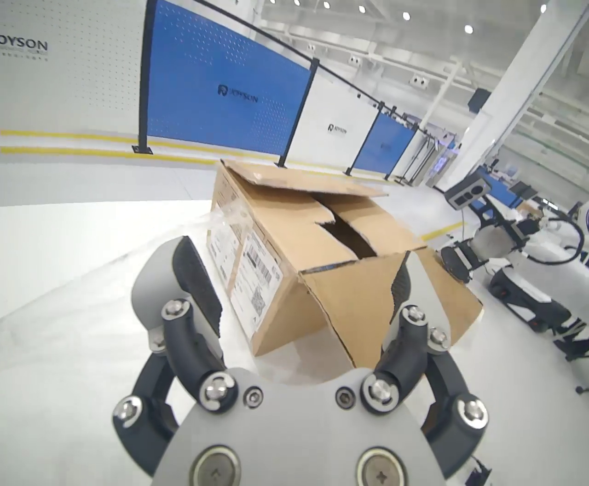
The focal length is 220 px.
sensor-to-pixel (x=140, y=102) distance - 160 cm
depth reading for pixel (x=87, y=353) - 22 cm
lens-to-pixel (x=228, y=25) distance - 159 cm
